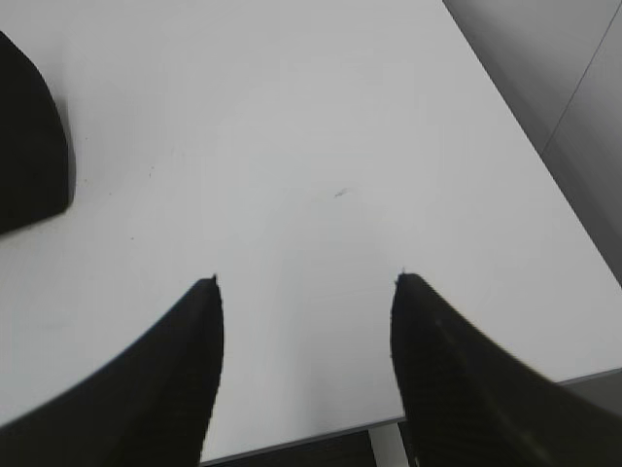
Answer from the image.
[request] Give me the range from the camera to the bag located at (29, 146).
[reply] 35.9 centimetres.
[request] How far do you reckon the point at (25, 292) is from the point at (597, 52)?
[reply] 49.2 centimetres.
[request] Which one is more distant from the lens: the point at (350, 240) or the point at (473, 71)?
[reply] The point at (473, 71).
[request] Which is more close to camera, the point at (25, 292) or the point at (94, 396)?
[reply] The point at (94, 396).
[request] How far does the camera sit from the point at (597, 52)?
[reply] 39.9 centimetres.
